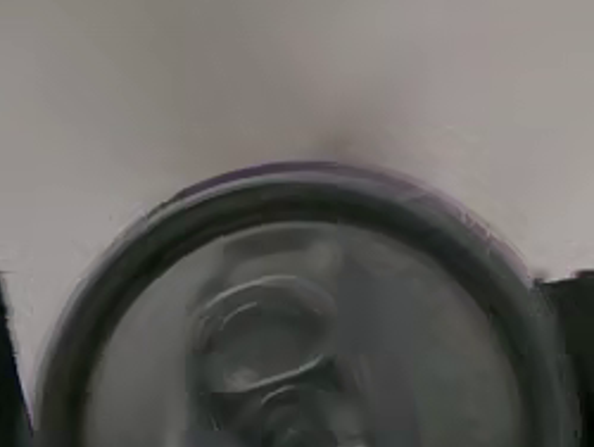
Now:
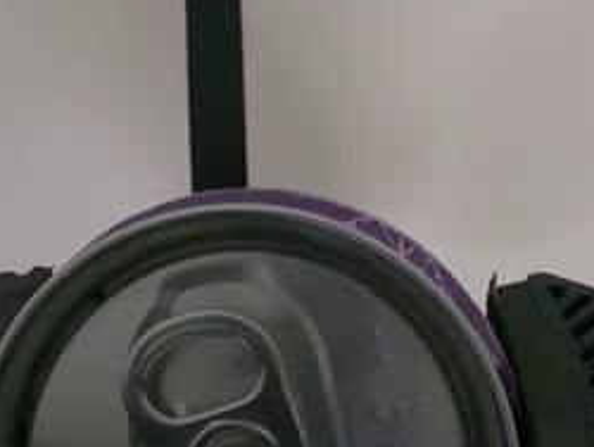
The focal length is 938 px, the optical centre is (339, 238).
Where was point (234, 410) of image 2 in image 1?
moved
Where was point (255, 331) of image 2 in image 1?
moved
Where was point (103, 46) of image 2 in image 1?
out of view
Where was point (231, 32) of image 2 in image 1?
out of view
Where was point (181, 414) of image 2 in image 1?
moved
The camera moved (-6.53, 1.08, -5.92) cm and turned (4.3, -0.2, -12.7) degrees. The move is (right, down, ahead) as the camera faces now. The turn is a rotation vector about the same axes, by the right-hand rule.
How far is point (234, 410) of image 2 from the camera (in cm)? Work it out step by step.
Match in image 1: it moved, so can't triangulate
Depth ≈ 8.8 cm
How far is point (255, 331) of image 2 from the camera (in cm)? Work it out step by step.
Match in image 1: it moved, so can't triangulate
Depth ≈ 9.0 cm
